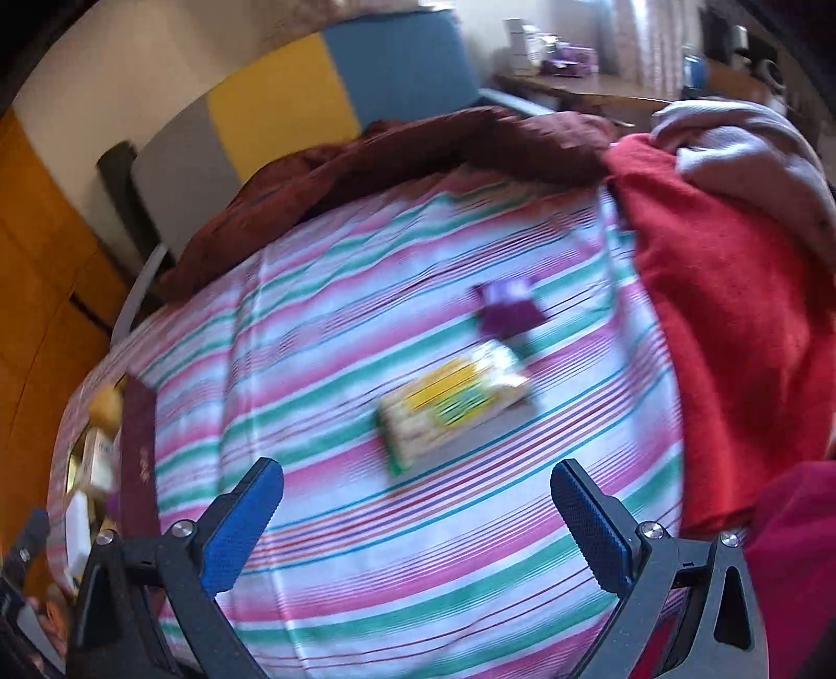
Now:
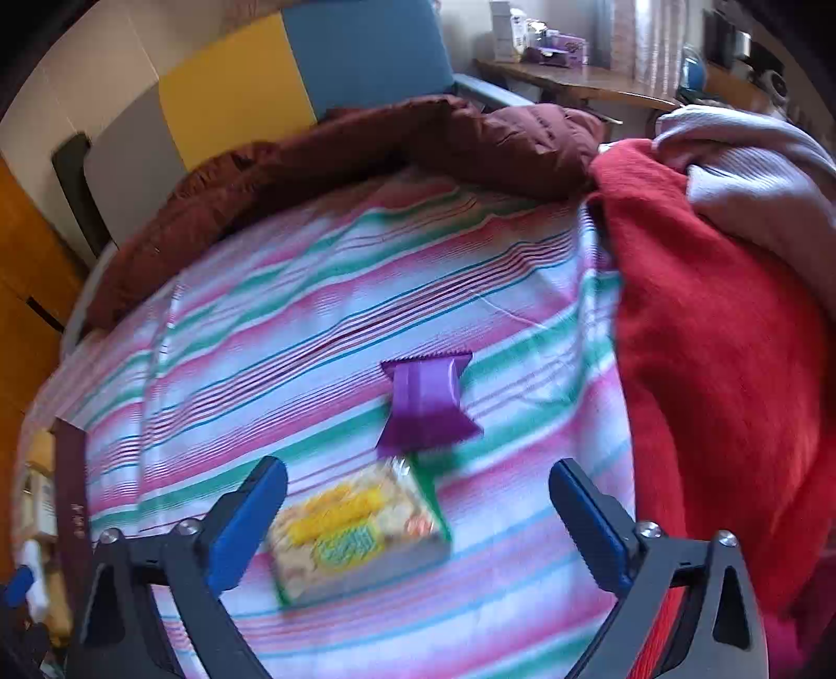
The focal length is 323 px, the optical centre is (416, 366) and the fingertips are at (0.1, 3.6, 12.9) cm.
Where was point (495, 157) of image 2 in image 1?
[531, 153]
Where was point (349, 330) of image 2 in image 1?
[438, 271]
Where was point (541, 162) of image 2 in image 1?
[566, 155]
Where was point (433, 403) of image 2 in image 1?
[518, 300]
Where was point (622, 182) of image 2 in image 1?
[627, 164]
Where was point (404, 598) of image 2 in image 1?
[505, 455]
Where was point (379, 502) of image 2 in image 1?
[486, 367]
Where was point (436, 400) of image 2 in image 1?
[520, 298]
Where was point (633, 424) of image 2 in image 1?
[657, 314]
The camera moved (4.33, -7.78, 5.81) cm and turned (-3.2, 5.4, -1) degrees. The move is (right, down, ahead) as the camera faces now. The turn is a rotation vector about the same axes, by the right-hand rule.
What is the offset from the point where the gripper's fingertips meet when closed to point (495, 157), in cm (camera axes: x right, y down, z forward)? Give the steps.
Match in image 1: (531, 153)
Lens distortion: too large to triangulate
Depth ≈ 22.7 cm
Right of the camera ≈ 6.7 cm
Down from the camera ≈ -17.8 cm
Offset = (right, down, depth) − fingertips = (6.7, -17.8, 22.7) − (0.1, 3.6, 12.9) = (6.6, -21.4, 9.8) cm
Between the fingers? no
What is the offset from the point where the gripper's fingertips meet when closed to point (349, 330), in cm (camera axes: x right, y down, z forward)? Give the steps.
Match in image 1: (438, 271)
Lens distortion: small
Corrected for the turn = (438, 271) rotated by (3.2, -5.4, 1) degrees = (409, 251)
Disparity in y = 251 − 330 = -79 px
Pixels from centre = 251 − 366 = -115 px
Depth = (focal length × move down − pixels from centre × move ahead) ÷ disparity = (323 × (-7.78) − (-115) × 5.81) ÷ (-79) = (-2512.94 − (-668.15)) ÷ (-79) = -1844.79 ÷ (-79) = 23.4 cm
Right of the camera = (x − centre x) × depth ÷ focal length = (349 − 416) × 23.4 ÷ 323 = -4.9 cm
Down from the camera = (y − centre y) × depth ÷ focal length = (330 − 366) × 23.4 ÷ 323 = -2.6 cm
Offset = (right, down, depth) − fingertips = (-4.9, -2.6, 23.4) − (0.1, 3.6, 12.9) = (-5.0, -6.2, 10.5) cm
Between the fingers? no
